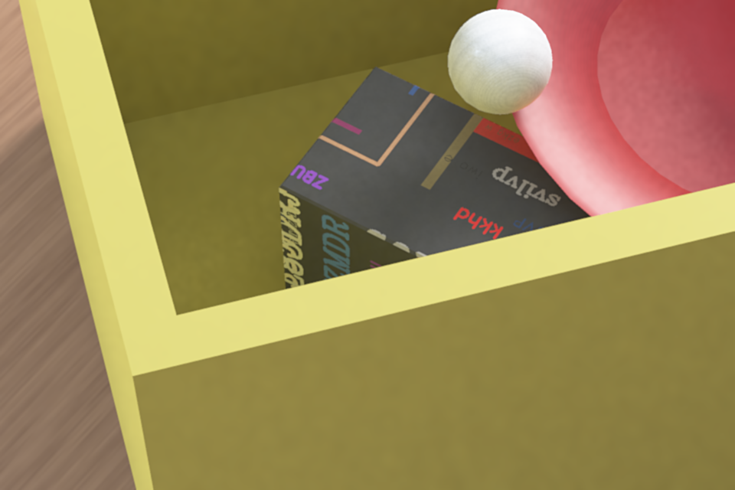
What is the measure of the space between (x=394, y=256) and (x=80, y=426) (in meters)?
0.131

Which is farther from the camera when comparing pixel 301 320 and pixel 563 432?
pixel 563 432

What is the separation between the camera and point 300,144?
0.797 meters

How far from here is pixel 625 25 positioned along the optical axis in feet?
2.364

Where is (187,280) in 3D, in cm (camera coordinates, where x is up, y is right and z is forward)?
(-1.3, -6.5, 76.1)

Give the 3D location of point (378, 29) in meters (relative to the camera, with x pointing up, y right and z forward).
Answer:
(0.082, 0.004, 0.800)

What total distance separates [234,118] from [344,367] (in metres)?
0.310

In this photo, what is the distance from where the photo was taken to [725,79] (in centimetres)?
71.6

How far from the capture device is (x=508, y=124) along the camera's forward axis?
802 millimetres

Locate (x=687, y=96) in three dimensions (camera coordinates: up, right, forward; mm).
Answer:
(50, 107, 710)

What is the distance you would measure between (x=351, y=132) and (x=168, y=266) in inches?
3.97

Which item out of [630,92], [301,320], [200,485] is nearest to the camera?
[301,320]

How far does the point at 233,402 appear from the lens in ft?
1.660

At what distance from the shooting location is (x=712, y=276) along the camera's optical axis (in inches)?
20.52

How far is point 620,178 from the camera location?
681 millimetres

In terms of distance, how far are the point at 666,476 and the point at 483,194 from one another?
0.128 metres

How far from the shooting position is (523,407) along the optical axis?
1.798ft

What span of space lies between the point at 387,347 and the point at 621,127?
0.717 ft

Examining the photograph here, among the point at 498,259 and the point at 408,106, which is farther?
the point at 408,106

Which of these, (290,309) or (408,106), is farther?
(408,106)

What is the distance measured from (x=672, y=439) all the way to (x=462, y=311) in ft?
0.367

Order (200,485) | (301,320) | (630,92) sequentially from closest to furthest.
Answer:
(301,320), (200,485), (630,92)

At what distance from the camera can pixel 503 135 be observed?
2.308ft
